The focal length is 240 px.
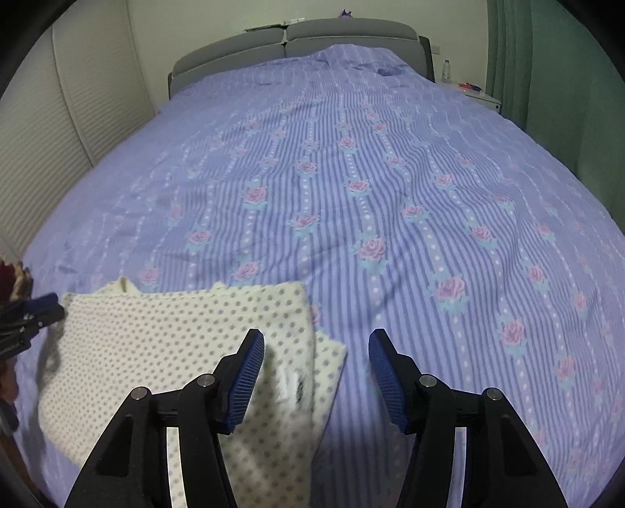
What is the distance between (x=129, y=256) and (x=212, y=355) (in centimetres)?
16.6

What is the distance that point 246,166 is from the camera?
0.263 metres

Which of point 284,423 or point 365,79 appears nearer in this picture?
point 284,423

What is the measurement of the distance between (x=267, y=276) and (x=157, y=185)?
259 millimetres

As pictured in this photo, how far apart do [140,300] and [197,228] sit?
0.088 metres

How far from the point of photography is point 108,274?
19.4 centimetres

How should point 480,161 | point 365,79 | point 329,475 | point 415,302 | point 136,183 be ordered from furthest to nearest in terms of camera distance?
1. point 365,79
2. point 136,183
3. point 480,161
4. point 415,302
5. point 329,475

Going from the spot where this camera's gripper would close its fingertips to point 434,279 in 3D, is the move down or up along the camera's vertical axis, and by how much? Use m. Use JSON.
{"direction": "up", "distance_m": 0.029}

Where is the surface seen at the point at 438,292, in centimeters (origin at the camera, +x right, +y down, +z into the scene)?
(8.1, 1.6, 14.4)

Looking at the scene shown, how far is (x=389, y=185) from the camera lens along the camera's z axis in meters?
0.212

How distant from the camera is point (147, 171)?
328 millimetres

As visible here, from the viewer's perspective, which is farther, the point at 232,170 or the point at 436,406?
the point at 232,170

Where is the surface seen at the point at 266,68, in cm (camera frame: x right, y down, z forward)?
(-26.2, -107.1, 93.9)

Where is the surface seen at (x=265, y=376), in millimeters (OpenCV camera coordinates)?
(-29, 62, 126)

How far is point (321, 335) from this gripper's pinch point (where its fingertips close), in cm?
1.1

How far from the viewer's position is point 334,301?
153 mm

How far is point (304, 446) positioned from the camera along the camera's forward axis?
0.100 meters

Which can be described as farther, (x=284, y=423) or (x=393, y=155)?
(x=393, y=155)

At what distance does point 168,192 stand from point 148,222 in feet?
0.180

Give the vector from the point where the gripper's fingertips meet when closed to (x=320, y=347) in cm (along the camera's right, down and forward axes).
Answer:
(0.2, 0.9, 0.5)

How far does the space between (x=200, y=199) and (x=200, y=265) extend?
0.095 m

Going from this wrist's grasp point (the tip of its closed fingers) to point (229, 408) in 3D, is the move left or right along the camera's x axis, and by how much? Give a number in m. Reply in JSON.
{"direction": "left", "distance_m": 0.029}

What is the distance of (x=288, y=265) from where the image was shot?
17.3 cm

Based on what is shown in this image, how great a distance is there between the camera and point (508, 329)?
0.120 meters

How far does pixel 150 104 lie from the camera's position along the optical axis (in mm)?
1467

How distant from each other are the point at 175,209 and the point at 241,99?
57.2 centimetres

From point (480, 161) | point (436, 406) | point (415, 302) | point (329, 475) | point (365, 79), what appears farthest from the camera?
point (365, 79)
